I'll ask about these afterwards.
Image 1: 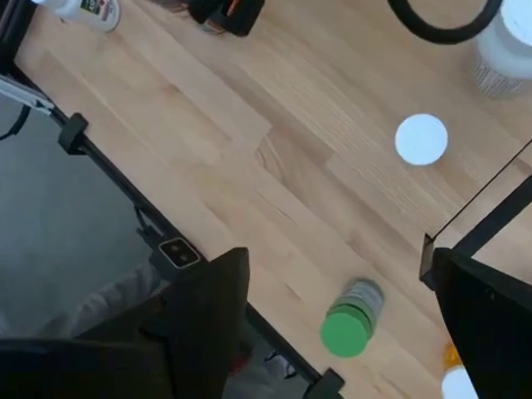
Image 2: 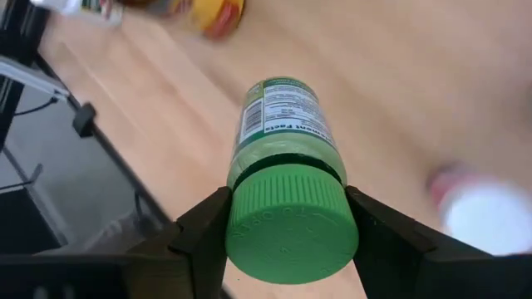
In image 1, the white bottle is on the left.
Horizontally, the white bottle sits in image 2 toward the right.
